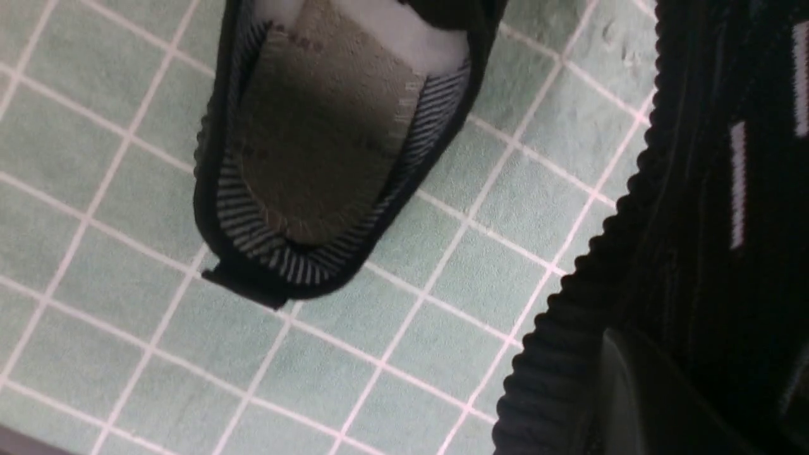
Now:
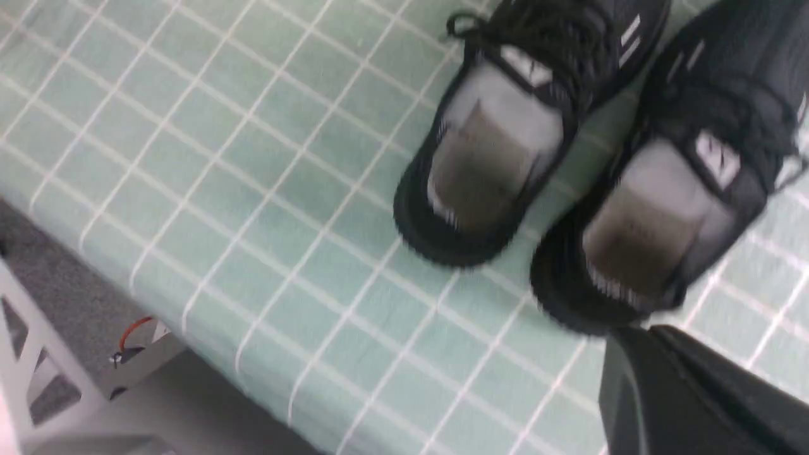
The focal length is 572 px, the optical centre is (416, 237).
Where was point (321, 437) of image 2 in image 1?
out of view
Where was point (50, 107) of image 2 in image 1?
out of view
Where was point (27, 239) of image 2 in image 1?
out of view
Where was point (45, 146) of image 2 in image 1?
out of view
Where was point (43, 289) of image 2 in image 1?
out of view
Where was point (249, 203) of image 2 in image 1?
out of view
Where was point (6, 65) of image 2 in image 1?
out of view
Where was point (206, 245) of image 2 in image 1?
out of view
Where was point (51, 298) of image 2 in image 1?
out of view
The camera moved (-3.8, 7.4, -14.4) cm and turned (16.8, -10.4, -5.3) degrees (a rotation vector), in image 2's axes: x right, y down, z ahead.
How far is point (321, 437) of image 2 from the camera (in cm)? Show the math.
Match in image 1: out of view, so can't triangulate
Depth by eye ≈ 40.3 cm
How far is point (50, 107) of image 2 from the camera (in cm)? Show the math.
Match in image 1: out of view, so can't triangulate
Depth by eye ≈ 42.8 cm
